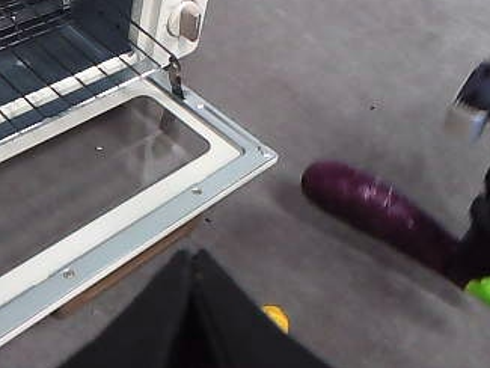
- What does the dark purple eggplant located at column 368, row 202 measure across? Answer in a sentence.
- The true width of the dark purple eggplant located at column 368, row 202 is 4.3 centimeters.
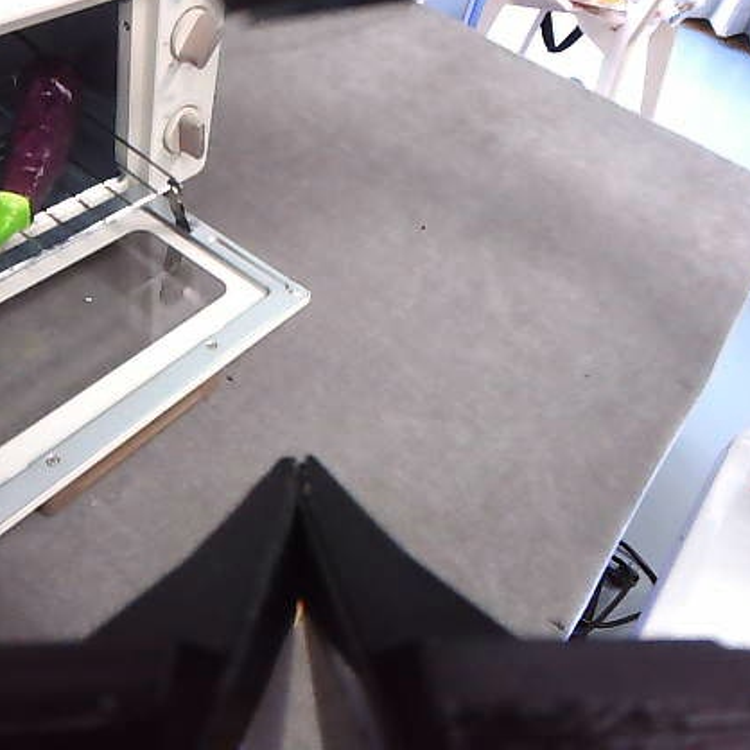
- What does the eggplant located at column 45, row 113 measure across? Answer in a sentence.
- The true width of the eggplant located at column 45, row 113 is 3.5 centimeters.
